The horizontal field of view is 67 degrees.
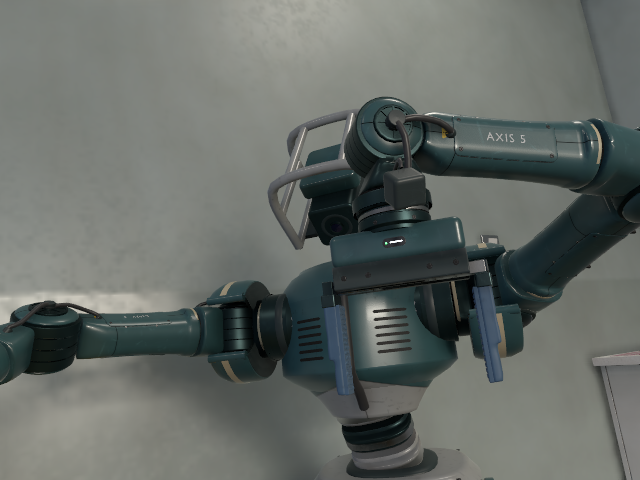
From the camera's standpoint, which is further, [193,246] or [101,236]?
[193,246]

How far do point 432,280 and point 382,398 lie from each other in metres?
0.41

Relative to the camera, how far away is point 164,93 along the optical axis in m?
1.30

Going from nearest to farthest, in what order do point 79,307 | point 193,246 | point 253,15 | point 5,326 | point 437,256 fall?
point 437,256 < point 5,326 < point 79,307 < point 193,246 < point 253,15

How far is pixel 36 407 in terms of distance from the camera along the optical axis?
99.0cm

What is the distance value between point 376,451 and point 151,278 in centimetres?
65.0

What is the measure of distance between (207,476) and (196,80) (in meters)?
1.02

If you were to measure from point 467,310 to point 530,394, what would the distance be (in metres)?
1.13

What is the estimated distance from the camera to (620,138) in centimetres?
45.2

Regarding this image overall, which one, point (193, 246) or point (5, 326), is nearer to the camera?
point (5, 326)

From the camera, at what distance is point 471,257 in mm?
744

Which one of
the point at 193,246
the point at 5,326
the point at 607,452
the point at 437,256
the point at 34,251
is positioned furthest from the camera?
the point at 607,452

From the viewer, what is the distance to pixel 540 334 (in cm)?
177.5

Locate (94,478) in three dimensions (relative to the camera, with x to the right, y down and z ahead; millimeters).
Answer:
(-466, 493, 1007)

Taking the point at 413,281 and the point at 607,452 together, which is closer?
the point at 413,281

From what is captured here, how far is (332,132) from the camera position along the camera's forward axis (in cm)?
154.7

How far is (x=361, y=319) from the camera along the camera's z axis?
724 millimetres

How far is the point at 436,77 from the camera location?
186.3 centimetres

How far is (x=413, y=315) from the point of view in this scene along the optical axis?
2.445ft

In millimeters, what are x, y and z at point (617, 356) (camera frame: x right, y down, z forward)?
(1097, 430, 1797)

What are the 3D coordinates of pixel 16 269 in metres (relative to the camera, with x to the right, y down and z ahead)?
(-0.645, 0.063, 1.035)

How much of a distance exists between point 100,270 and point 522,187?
1.58 meters

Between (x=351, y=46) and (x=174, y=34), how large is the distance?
2.022ft
